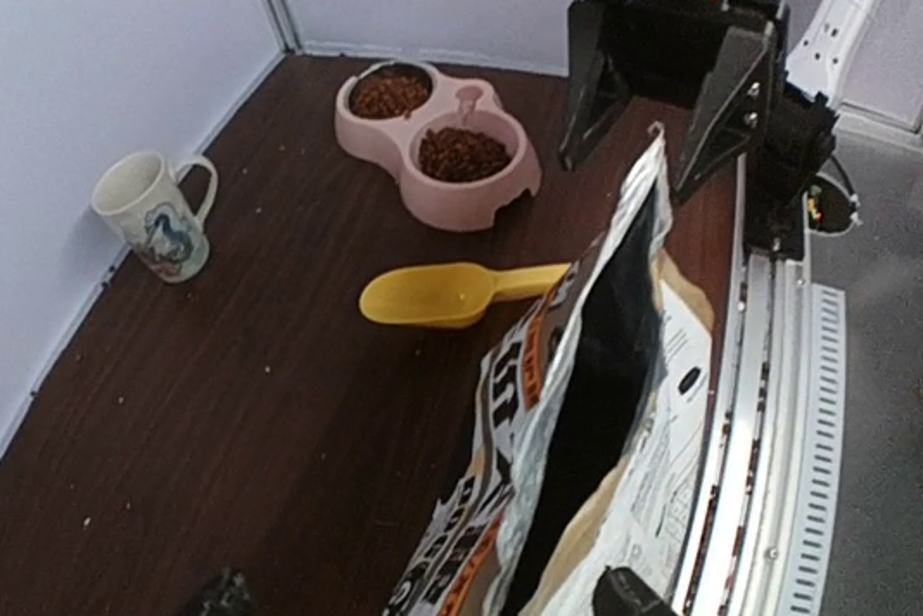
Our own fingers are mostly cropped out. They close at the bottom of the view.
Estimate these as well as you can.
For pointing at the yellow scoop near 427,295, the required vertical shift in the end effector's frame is down.
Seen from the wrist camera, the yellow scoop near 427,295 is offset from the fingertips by 0.004 metres to the right.
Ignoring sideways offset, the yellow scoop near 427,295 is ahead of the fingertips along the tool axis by 0.425 metres.
